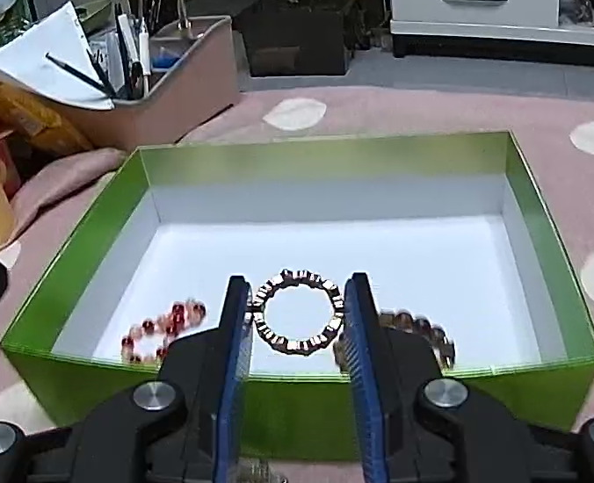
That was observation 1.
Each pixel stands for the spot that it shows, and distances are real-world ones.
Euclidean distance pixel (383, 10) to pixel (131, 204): 182.4 cm
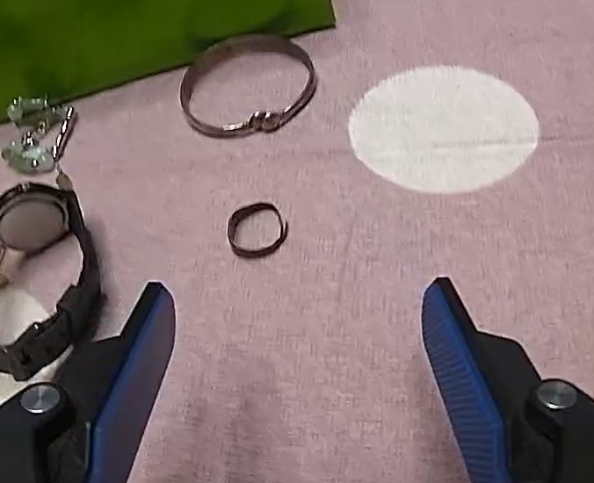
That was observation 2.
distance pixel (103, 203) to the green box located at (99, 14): 8.8 cm
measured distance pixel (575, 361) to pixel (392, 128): 11.0 cm
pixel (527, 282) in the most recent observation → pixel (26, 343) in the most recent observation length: 15.3 cm
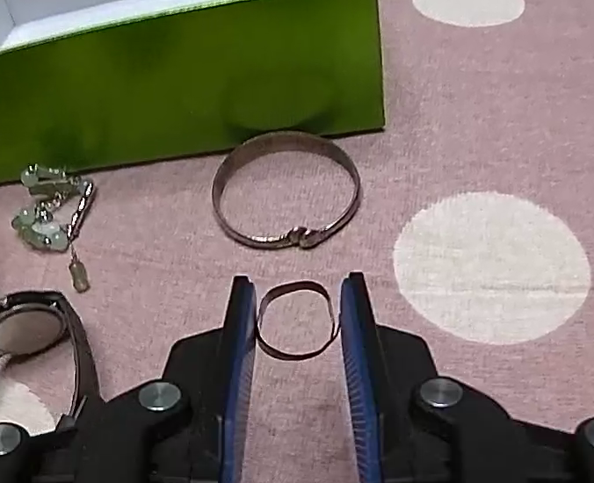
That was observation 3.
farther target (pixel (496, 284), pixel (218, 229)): pixel (218, 229)
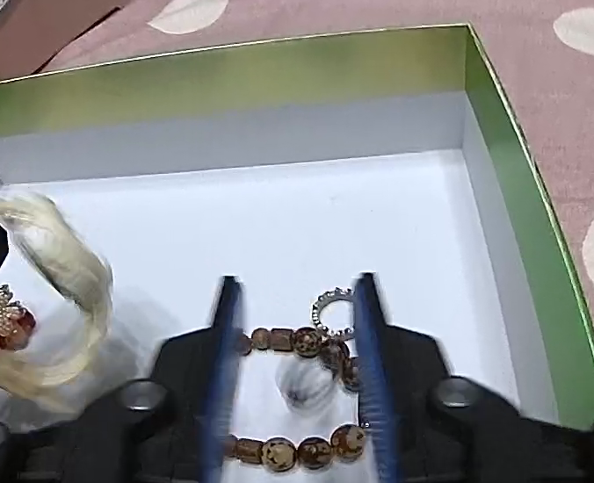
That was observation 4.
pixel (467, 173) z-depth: 25.2 cm
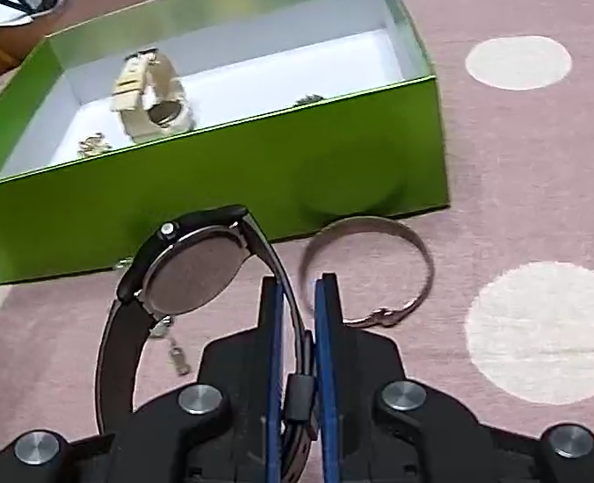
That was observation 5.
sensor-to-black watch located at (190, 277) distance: 13.3 cm
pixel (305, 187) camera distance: 24.5 cm
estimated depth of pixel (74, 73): 41.3 cm
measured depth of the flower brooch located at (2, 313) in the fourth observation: 21.6 cm
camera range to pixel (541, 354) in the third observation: 16.0 cm
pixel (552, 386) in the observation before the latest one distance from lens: 14.2 cm
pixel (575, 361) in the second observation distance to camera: 13.7 cm
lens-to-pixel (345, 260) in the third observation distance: 19.7 cm
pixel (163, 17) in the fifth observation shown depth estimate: 38.0 cm
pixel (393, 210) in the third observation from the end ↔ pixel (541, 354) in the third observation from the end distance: 8.1 cm
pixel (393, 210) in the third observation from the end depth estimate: 20.9 cm
